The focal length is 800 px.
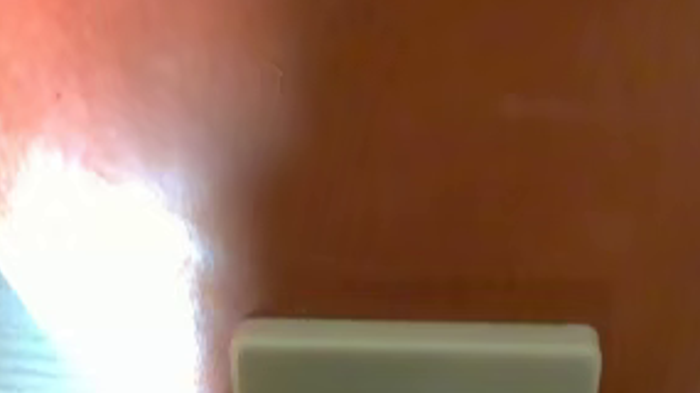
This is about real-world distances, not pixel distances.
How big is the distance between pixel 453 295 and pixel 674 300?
0.02 m

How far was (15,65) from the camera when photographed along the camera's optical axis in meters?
0.07

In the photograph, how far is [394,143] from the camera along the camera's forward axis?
0.216 ft

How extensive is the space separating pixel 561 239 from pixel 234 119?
1.16 inches

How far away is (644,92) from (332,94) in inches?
0.98

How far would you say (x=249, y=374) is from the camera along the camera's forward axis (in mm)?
72

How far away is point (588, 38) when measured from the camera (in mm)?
61

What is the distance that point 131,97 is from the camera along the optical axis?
67mm

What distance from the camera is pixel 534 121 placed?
0.06 metres

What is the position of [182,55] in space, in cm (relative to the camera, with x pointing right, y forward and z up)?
(-1.3, 6.5, 1.1)

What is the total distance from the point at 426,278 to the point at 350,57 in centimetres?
2.1

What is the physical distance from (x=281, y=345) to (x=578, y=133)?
31 millimetres

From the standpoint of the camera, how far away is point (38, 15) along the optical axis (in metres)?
0.07

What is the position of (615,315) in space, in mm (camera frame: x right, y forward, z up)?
(24, 70, -11)

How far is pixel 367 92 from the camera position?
0.07 metres

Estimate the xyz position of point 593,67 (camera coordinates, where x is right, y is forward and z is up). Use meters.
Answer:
(0.019, 0.062, 0.010)

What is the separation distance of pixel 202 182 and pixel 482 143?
0.02m

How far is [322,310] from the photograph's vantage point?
0.238 ft
